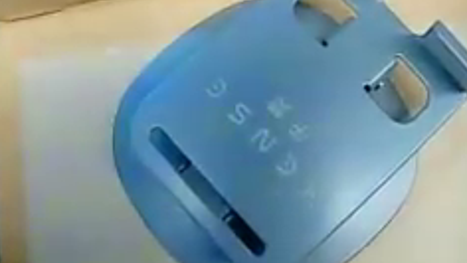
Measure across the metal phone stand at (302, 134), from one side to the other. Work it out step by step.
True size ≈ 7.9 cm
Opposite edges: (200, 23), (385, 224)
Size in the image = √((385 − 200)² + (224 − 23)²) = 273 px
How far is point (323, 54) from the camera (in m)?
0.101
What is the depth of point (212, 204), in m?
0.101
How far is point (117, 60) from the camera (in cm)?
12.0
